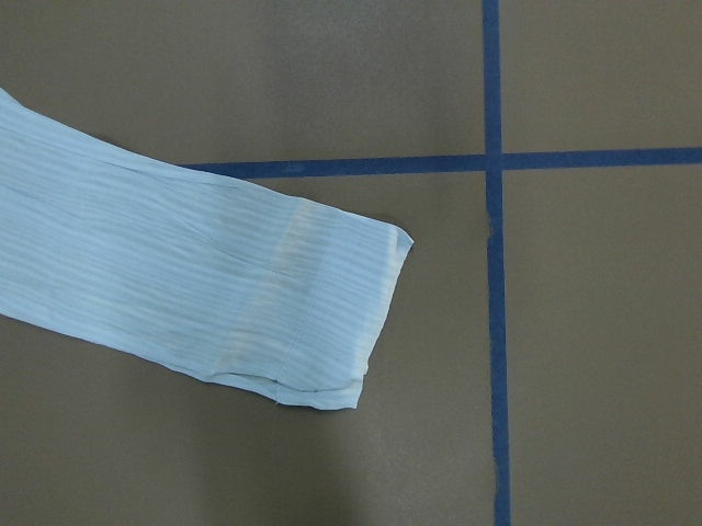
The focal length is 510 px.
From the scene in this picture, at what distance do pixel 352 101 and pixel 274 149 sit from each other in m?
0.056

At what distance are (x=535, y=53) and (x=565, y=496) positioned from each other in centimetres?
27.1

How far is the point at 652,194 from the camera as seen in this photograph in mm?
307

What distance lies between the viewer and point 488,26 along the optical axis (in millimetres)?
306

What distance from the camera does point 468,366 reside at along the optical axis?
1.016ft

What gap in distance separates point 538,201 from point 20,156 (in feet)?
1.044

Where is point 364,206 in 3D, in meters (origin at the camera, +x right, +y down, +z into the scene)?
(0.008, -0.034, 0.310)

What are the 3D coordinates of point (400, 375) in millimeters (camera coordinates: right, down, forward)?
(30, 70, 311)

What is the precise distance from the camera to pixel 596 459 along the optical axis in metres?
0.309

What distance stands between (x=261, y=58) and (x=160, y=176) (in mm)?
95

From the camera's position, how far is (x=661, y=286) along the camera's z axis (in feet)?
1.009

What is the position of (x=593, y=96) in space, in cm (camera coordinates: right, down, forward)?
(14.6, -10.0, 30.6)

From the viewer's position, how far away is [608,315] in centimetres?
30.8

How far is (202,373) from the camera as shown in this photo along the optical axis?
0.310 meters

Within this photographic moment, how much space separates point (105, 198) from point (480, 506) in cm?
29.7

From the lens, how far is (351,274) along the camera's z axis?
30.6cm

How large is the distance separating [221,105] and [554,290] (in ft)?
0.762

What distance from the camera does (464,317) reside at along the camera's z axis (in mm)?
309
